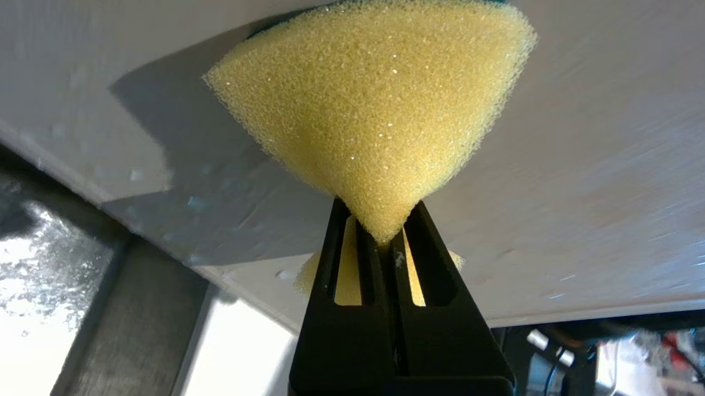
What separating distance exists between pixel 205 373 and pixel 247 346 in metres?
0.037

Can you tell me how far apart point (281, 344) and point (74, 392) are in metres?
0.203

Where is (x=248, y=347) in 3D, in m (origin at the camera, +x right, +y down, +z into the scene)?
(-0.079, 0.114, 0.313)

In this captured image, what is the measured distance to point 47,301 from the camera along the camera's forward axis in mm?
381

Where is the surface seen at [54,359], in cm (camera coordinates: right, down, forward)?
(-27.5, 14.9, 37.3)

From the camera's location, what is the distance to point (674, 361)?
1.167m

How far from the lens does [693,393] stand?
1196 mm

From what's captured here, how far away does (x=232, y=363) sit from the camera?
0.302 metres

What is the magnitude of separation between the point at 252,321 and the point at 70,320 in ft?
0.664

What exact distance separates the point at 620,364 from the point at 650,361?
0.810 ft

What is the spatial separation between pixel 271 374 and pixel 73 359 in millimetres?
202

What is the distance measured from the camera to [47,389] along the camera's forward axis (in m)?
0.368

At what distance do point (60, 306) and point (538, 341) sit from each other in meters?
0.530

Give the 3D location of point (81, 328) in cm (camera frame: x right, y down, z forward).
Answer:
(-25.7, 12.4, 38.5)

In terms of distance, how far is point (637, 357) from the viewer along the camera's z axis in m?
1.132

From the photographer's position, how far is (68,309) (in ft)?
1.270

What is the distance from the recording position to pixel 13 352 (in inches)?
14.22

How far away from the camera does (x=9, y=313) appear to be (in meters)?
0.361
